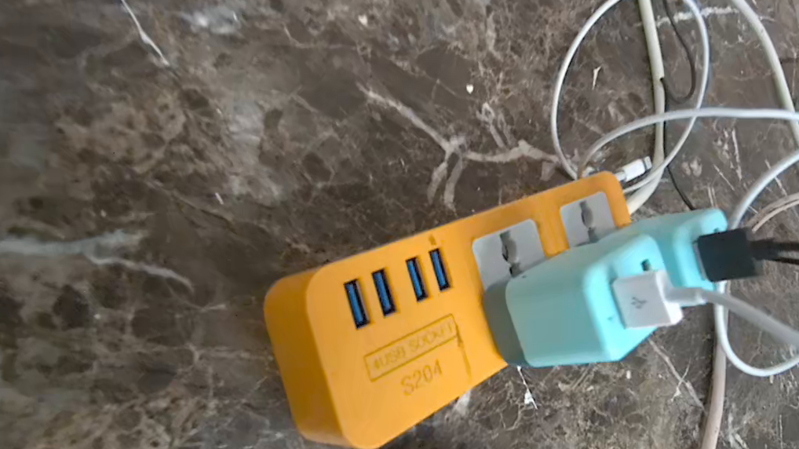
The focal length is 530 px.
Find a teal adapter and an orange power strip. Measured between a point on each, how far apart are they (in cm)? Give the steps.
Teal adapter: at (554, 312), depth ≈ 15.3 cm
Orange power strip: at (377, 324), depth ≈ 15.0 cm
Offset in the image plane ≈ 5.1 cm
Depth offset = 15.3 − 15.0 = 0.3 cm
Distance = √(offset in the image plane² + depth offset²) = √(5.1² + 0.3²) = 5.1 cm
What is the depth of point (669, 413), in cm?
28.4
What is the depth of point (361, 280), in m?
0.150
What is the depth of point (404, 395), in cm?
15.1
